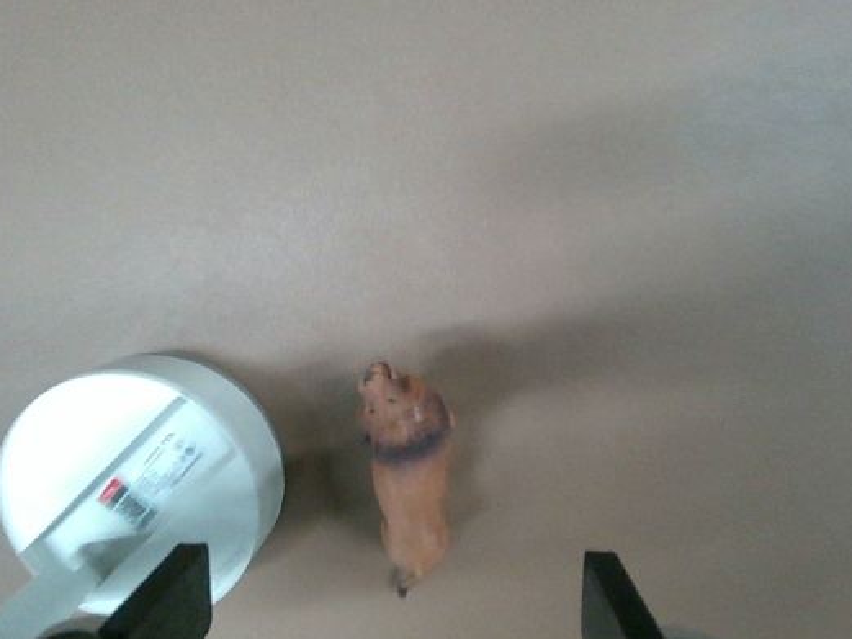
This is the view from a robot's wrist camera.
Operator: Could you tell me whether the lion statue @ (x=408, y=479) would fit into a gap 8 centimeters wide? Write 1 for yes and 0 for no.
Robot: 1
